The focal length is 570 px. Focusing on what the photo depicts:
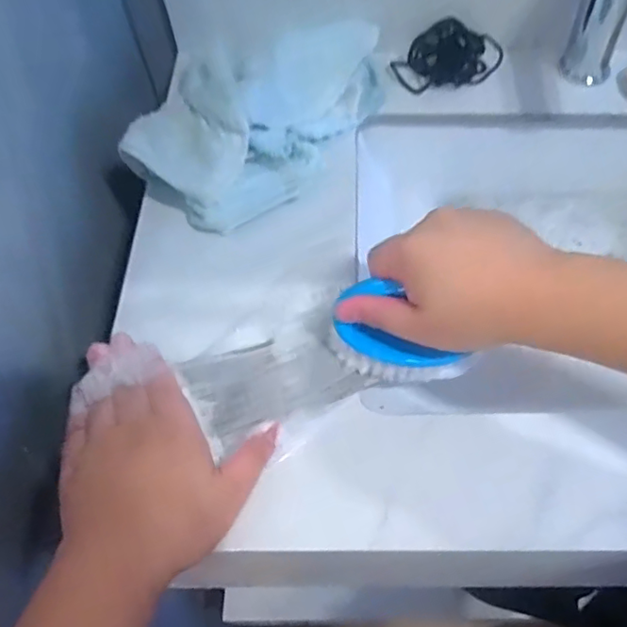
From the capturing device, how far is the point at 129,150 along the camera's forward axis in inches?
18.26

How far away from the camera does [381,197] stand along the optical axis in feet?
1.98

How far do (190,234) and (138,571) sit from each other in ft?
0.88

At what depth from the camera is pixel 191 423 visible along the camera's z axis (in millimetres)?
361

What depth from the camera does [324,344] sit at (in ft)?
1.33

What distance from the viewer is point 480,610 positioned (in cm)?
65.7

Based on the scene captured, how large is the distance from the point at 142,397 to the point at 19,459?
0.11 m

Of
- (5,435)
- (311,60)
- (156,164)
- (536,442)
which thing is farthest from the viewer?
(311,60)

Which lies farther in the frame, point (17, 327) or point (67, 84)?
point (67, 84)

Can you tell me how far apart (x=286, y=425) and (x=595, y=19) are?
45.8 centimetres

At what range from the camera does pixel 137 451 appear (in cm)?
33.5

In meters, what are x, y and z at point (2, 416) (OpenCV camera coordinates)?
(-0.209, 0.072, 0.400)

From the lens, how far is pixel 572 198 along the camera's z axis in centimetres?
59.0

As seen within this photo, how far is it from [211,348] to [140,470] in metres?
0.11

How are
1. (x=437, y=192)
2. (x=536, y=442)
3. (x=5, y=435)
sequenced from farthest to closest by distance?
(x=437, y=192)
(x=5, y=435)
(x=536, y=442)

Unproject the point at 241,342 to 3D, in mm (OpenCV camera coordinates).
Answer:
(-50, 23, 414)

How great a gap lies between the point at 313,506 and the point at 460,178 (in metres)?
0.38

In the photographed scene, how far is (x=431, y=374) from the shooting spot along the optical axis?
0.39m

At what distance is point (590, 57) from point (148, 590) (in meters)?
0.58

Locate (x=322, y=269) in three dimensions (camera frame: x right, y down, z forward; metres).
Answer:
(0.009, -0.032, 0.448)

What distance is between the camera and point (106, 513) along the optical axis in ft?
0.99

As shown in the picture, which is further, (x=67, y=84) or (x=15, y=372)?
(x=67, y=84)

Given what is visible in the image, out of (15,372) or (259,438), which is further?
(15,372)
